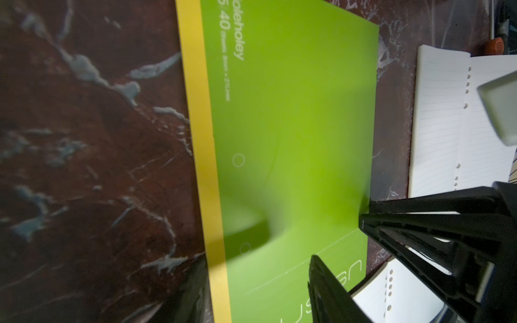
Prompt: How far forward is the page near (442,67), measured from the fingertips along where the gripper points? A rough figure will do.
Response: 18cm.

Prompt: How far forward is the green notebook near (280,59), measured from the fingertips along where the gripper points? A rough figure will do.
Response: 6cm.

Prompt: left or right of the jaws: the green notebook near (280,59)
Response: Right.

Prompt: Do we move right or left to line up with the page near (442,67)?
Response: Right.

